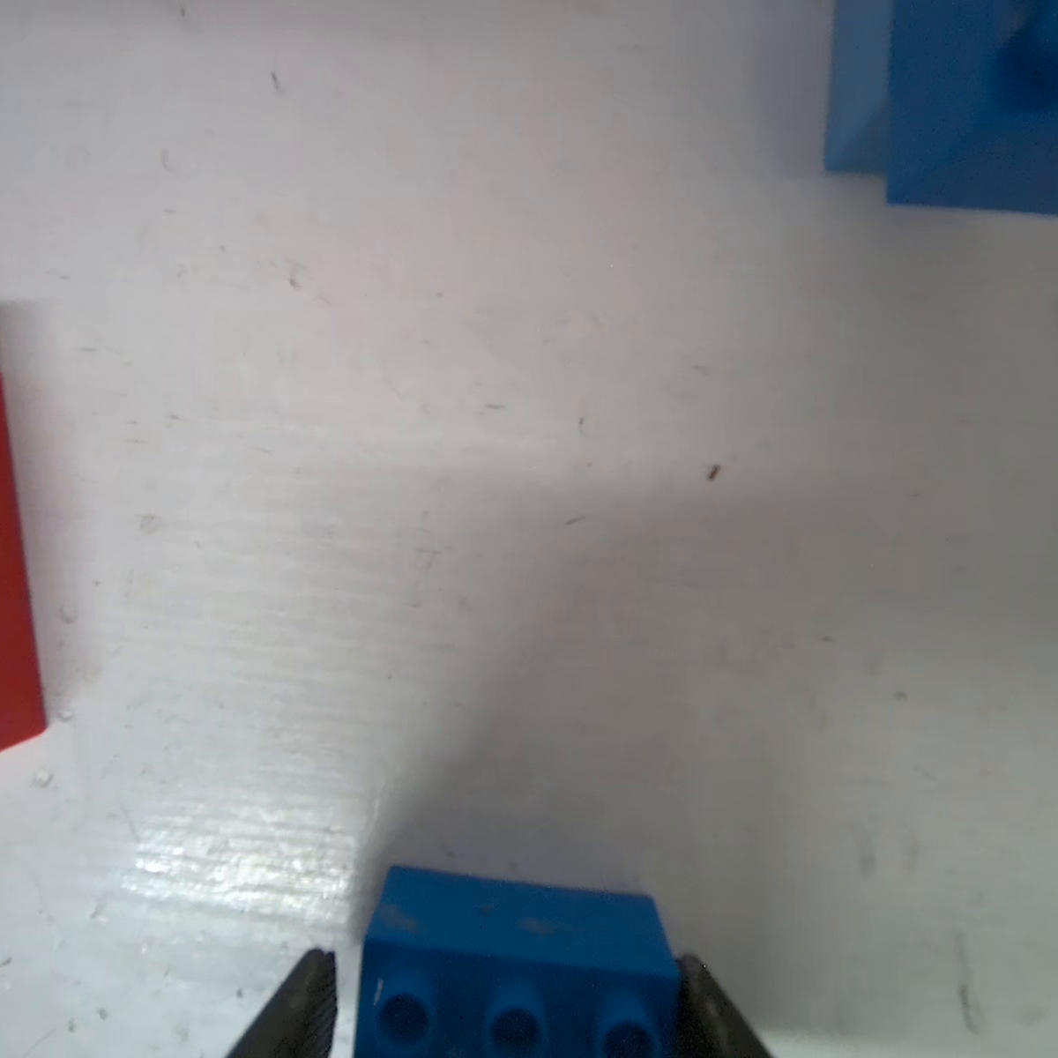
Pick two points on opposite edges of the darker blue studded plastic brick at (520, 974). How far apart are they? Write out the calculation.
Real span: about 4.4 cm
Edges: (362, 961), (677, 988)
Span in pixels = sqrt((677 - 362)^2 + (988 - 961)^2) = 316 px
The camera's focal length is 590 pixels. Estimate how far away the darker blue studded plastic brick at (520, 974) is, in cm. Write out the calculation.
Distance = focal length * real span / span in pixels = 590 * 4.4 / 316 = 8.2 cm
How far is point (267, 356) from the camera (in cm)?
9.6
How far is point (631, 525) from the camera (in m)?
0.098
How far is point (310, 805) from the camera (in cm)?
10.7
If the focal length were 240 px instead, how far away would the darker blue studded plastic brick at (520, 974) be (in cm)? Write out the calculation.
Distance = focal length * real span / span in pixels = 240 * 4.4 / 316 = 3.3 cm
